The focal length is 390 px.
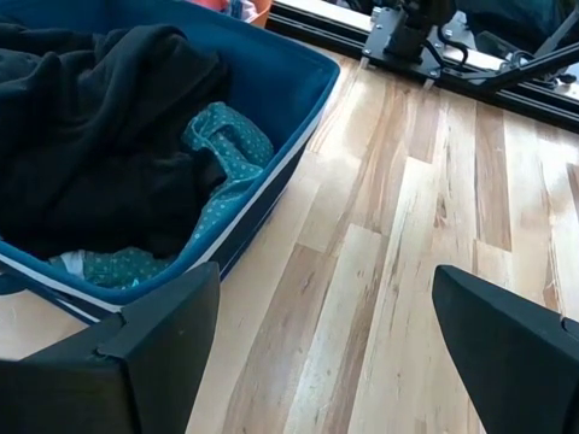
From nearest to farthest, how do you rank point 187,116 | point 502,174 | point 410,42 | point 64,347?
point 64,347 → point 187,116 → point 502,174 → point 410,42

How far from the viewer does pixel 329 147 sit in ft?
1.594

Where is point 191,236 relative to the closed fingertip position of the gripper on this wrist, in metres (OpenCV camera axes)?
(-0.086, -0.005, 0.190)

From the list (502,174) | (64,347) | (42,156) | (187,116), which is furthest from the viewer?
(502,174)

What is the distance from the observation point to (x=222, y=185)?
0.321 metres

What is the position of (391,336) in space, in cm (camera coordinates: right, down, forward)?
(8.8, 10.4, 33.6)

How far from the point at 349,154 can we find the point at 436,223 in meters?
0.133

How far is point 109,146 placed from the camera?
29.7cm

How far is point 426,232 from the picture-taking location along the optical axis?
421mm

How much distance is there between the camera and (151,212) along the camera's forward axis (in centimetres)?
28.6

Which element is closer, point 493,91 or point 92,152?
point 92,152

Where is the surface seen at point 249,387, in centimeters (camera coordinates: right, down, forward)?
(-3.0, 12.8, 29.0)

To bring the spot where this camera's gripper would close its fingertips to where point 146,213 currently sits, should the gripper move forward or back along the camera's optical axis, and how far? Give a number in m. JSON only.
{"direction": "forward", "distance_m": 0.176}

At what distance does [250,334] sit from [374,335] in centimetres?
10.7

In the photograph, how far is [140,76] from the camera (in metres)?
0.316

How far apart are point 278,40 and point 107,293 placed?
0.934ft

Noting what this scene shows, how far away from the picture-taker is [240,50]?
383 millimetres

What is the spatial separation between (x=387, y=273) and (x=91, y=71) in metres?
0.314

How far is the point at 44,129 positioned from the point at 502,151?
1.793 ft

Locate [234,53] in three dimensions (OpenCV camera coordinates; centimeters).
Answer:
(-5.4, -16.1, 38.6)

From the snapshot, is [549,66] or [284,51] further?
[549,66]

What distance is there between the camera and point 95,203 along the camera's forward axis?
0.278 m

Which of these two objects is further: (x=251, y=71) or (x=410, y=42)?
(x=410, y=42)

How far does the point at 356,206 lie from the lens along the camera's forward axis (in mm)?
428

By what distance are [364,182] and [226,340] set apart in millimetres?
245

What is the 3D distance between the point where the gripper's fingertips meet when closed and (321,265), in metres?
0.264

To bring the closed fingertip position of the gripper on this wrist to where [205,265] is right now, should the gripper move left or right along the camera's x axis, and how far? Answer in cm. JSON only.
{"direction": "left", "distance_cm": 3.3}
